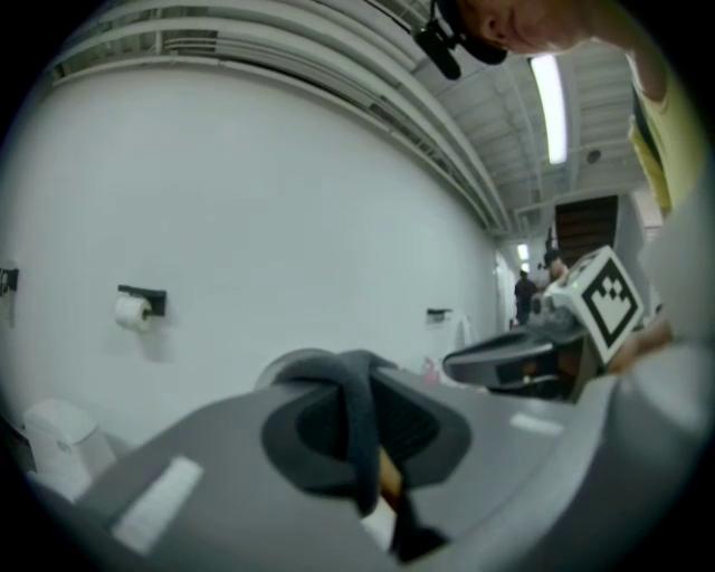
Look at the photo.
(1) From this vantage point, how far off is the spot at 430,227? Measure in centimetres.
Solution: 140.4 cm.
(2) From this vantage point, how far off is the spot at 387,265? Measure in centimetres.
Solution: 105.0 cm.
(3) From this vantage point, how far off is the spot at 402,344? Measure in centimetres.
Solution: 110.0 cm.
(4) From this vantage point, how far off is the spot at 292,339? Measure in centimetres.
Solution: 69.4 cm.
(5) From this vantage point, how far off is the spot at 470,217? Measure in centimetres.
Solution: 218.9 cm.
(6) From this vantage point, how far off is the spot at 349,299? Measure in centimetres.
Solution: 87.4 cm.
